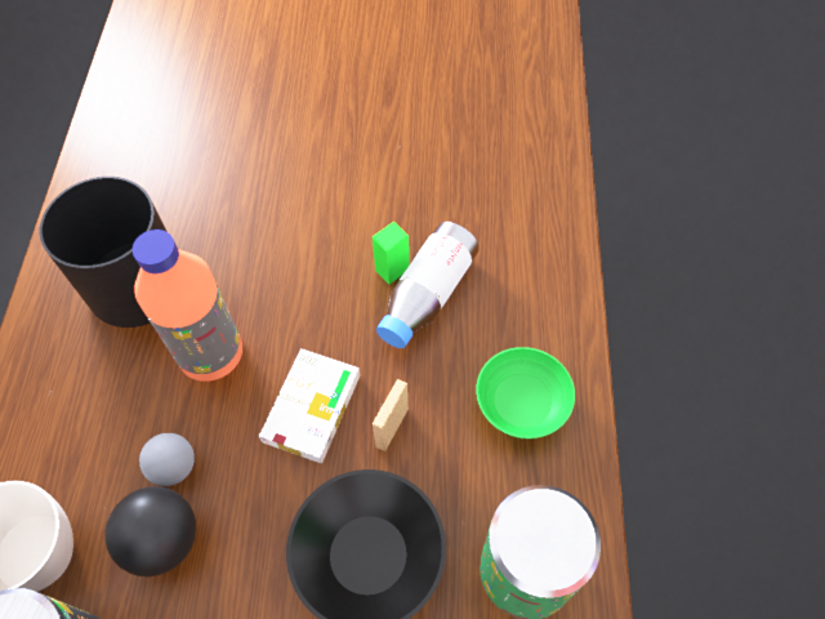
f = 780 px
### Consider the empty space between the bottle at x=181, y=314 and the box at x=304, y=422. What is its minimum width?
5 centimeters

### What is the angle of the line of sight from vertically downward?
29 degrees

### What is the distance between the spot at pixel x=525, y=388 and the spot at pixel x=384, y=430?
14 centimeters

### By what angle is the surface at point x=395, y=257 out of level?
90 degrees

